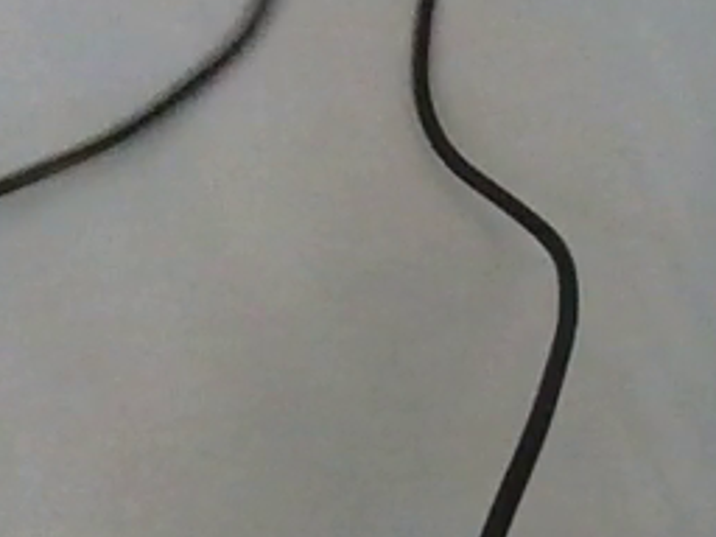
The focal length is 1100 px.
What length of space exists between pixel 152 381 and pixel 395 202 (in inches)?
1.27

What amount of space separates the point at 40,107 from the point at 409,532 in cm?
6.0

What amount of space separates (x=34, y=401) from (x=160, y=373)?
0.045 ft

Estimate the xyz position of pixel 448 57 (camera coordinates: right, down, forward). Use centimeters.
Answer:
(1.0, -2.2, 12.0)

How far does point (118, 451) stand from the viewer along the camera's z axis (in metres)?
0.12

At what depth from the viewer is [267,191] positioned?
0.12 metres

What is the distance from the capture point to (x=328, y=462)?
11.7 cm

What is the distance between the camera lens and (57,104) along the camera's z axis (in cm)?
12.0

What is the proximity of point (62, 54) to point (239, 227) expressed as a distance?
26mm

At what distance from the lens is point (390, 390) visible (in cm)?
11.8

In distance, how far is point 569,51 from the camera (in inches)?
4.72

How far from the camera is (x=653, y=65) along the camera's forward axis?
0.12m

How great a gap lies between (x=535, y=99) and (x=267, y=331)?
38mm

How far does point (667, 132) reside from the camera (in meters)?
0.12

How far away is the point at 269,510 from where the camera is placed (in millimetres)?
117

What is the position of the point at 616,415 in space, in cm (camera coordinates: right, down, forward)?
(2.8, 1.6, 11.7)

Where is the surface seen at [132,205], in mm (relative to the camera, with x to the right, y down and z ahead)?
(-24, -6, 119)
